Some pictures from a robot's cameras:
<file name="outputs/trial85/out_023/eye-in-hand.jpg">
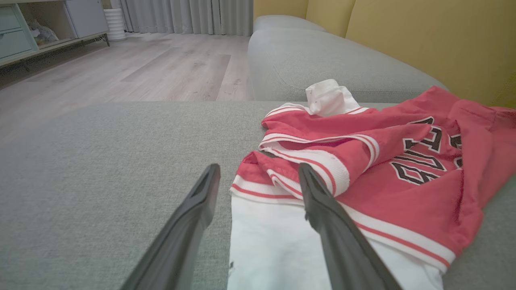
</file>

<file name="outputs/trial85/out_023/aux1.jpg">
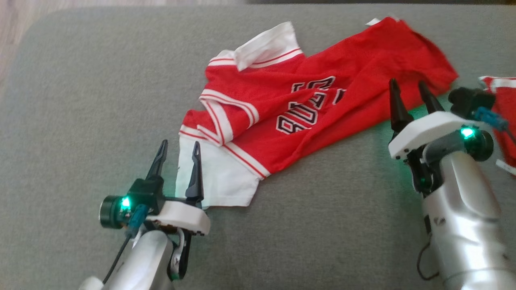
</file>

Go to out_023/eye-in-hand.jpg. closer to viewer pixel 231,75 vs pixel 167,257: pixel 167,257
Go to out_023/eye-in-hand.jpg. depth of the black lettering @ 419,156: 20 centimeters
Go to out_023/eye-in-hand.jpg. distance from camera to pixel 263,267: 12 centimeters
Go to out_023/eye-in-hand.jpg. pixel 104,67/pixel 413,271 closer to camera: pixel 413,271
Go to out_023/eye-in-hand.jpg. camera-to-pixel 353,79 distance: 54 centimeters
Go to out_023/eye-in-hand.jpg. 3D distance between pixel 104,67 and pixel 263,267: 214 centimeters
